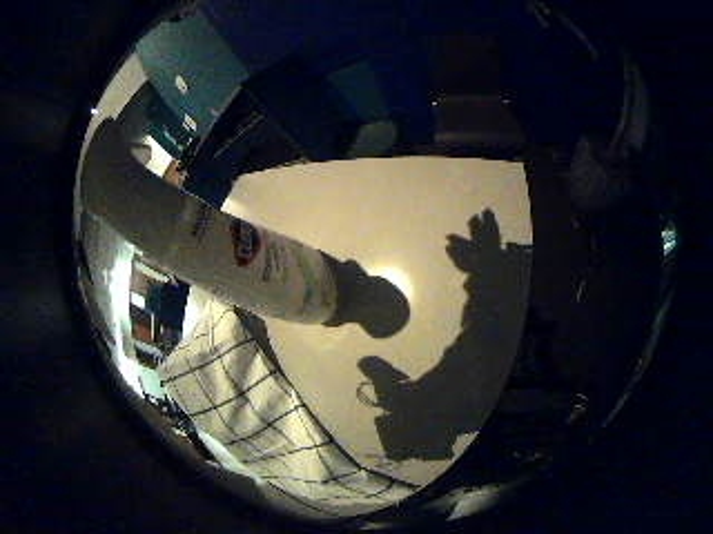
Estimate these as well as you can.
measured depth of the spot at pixel (357, 172): 25.0 centimeters
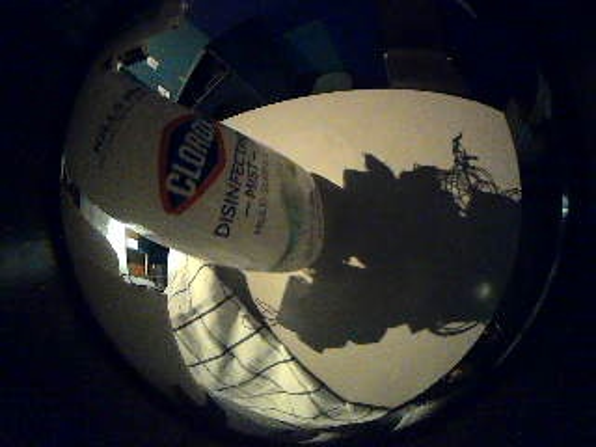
measured depth of the spot at pixel (367, 155): 13.3 centimeters
